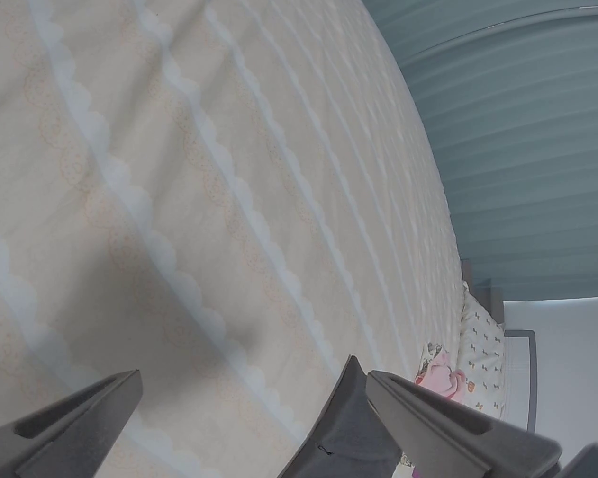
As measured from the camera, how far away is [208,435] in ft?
0.415

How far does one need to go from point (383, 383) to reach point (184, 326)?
11.1 cm

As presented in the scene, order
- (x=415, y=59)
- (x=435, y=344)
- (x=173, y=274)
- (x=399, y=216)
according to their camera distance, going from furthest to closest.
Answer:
(x=415, y=59) → (x=435, y=344) → (x=399, y=216) → (x=173, y=274)

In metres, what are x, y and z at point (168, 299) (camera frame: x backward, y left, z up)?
(-0.125, 0.074, -0.034)

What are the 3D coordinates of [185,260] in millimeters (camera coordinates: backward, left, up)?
(-137, 68, -12)

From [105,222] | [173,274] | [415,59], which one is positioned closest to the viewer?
[105,222]

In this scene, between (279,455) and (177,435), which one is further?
(279,455)

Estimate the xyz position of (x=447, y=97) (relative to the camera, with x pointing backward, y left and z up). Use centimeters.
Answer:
(-114.8, -81.0, 74.8)

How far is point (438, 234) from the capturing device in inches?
31.13

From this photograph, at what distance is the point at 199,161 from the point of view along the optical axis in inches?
6.03

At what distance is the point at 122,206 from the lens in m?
0.111

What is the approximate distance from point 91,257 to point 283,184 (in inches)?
6.34

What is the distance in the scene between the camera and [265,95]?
0.215 metres

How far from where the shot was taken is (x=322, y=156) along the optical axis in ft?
0.901

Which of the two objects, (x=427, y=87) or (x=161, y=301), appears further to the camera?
(x=427, y=87)

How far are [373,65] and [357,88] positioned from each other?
0.784 ft

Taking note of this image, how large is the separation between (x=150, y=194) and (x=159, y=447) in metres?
0.154

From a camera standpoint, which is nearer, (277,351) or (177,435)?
(177,435)

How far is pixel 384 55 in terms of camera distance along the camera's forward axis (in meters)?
0.750

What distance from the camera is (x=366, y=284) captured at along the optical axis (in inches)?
12.36

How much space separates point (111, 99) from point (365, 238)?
0.999 feet

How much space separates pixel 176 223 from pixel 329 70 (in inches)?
13.55

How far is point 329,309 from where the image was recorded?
0.810 ft
